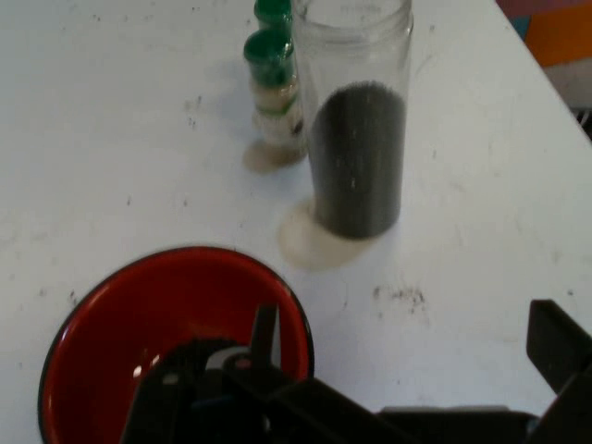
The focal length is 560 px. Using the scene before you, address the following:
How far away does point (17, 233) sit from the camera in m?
0.460

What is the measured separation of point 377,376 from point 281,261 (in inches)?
4.31

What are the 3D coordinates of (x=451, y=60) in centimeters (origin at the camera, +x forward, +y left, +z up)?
(51.0, -14.1, 14.6)

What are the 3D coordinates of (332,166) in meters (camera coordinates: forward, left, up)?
(0.353, -0.023, 0.035)

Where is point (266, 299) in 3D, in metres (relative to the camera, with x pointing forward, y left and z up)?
(0.353, 0.019, -0.049)

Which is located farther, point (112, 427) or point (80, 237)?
point (80, 237)

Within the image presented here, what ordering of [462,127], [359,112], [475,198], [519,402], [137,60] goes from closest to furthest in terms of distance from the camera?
[359,112], [519,402], [475,198], [462,127], [137,60]

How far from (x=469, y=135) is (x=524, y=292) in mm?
145

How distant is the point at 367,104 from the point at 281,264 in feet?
0.505

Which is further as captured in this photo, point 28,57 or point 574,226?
point 28,57

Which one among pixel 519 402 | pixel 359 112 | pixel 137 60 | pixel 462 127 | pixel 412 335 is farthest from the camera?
pixel 137 60

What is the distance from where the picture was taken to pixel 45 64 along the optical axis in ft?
1.914

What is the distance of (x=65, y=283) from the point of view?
427mm

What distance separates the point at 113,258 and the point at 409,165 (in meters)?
0.244

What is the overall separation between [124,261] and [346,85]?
23.4cm

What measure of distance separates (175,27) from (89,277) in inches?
11.77

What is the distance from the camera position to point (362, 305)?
15.14 inches

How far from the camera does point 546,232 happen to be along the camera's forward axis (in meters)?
0.398

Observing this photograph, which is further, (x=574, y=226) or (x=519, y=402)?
(x=574, y=226)

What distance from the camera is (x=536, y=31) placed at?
1203 mm

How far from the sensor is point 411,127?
1.548 feet

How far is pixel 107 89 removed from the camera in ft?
1.801

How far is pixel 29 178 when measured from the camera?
49.3cm
